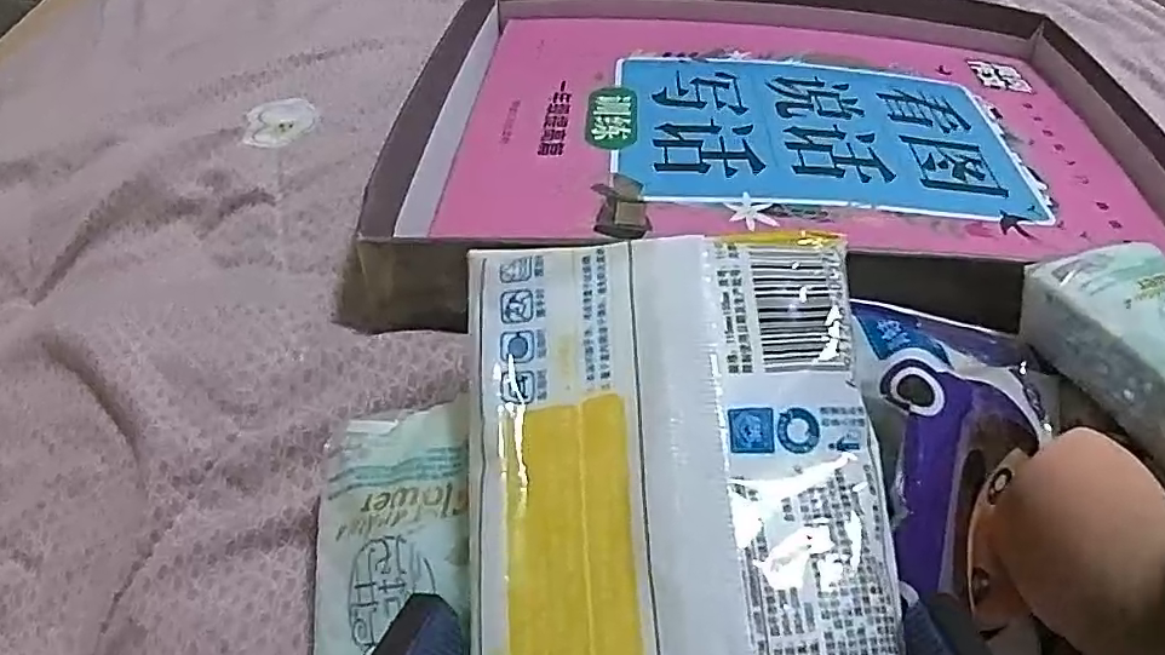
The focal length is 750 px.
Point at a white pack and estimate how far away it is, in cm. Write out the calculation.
Location: (682, 518)
Edge pixels: (469, 547), (889, 537)
Size in the image = √((889 − 469)² + (547 − 537)²) = 420 px
Actual size ≈ 6.9 cm
Depth = focal length × actual size / size in the image = 750 × 6.9 / 420 = 12.3 cm
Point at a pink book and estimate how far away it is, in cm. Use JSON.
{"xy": [793, 144], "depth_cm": 26.9}
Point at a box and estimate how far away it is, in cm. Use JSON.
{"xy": [442, 96], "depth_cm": 25.0}
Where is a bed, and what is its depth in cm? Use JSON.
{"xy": [127, 315], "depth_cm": 18.8}
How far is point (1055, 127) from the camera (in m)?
0.31
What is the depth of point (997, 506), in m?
0.15
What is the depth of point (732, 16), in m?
0.34
